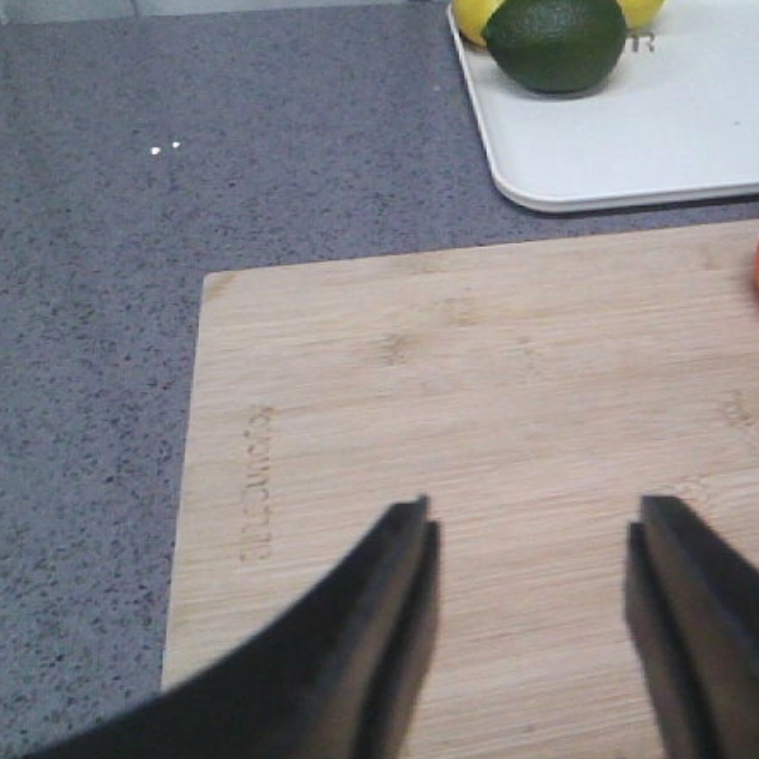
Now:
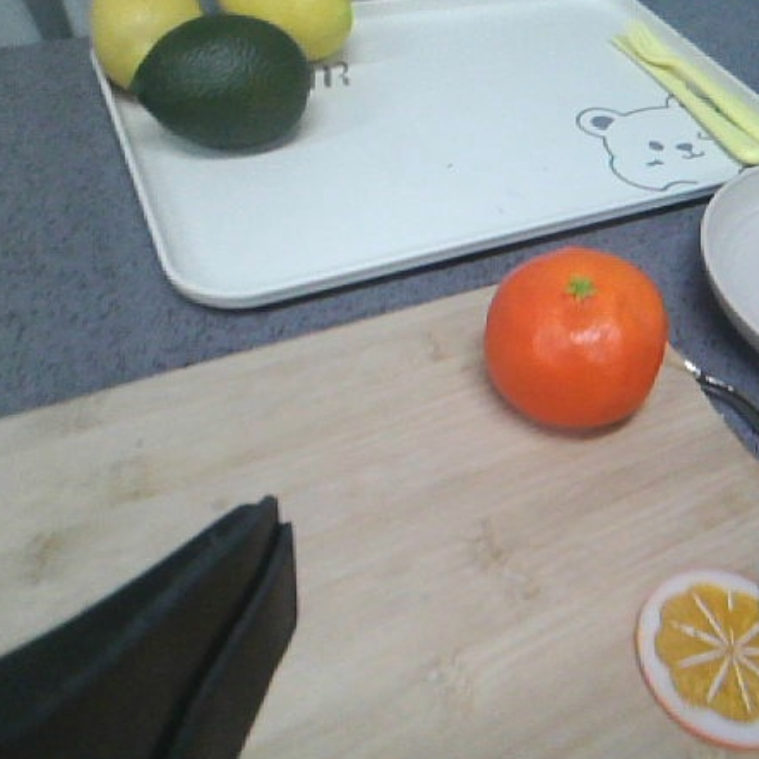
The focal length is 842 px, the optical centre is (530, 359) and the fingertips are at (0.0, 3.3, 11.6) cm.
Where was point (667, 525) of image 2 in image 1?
out of view
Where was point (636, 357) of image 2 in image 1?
out of view
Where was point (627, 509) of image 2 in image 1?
out of view
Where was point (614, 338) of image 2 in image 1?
out of view
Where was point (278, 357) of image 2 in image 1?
[577, 247]
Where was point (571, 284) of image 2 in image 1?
out of view
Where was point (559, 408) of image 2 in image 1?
out of view
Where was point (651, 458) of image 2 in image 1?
out of view
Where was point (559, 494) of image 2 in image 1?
out of view
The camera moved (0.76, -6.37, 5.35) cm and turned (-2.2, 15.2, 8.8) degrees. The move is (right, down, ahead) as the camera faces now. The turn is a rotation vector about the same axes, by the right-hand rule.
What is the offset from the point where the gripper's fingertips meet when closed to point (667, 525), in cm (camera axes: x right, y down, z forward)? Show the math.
In image 1: out of view, so can't triangulate
Estimated depth ≈ 30.9 cm
Right of the camera = (x - centre x) · depth / focal length = (667 - 530) · 30.9 / 842 = 5.0 cm
Down from the camera = (y - centre y) · depth / focal length = (525 - 359) · 30.9 / 842 = 6.1 cm
From the fingertips = (right, down, depth) - fingertips = (5.0, 6.1, 30.9) - (0.0, 3.3, 11.6) = (5.0, 2.8, 19.3) cm
Is that point where the fingertips would close? no
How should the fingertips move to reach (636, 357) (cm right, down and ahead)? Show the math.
In image 1: out of view, so can't triangulate
Estimated depth ≈ 30.7 cm
Right of the camera = (x - centre x) · depth / focal length = (636 - 530) · 30.7 / 842 = 3.9 cm
Down from the camera = (y - centre y) · depth / focal length = (357 - 359) · 30.7 / 842 = -0.1 cm
From the fingertips = (right, down, depth) - fingertips = (3.9, -0.1, 30.7) - (0.0, 3.3, 11.6) = (3.9, -3.4, 19.1) cm
Is that point where the fingertips would close? no
